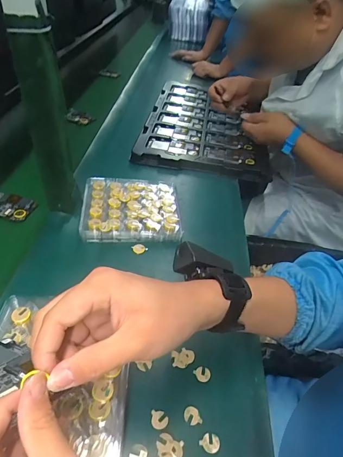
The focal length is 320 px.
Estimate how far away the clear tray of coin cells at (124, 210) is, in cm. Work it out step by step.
Edges: (81, 212), (179, 212)
Actual span: about 17.9 cm
Apparent span = 179 - 81 = 98 px
Distance = focal length * actual span / apparent span = 320 * 17.9 / 98 = 58.4 cm
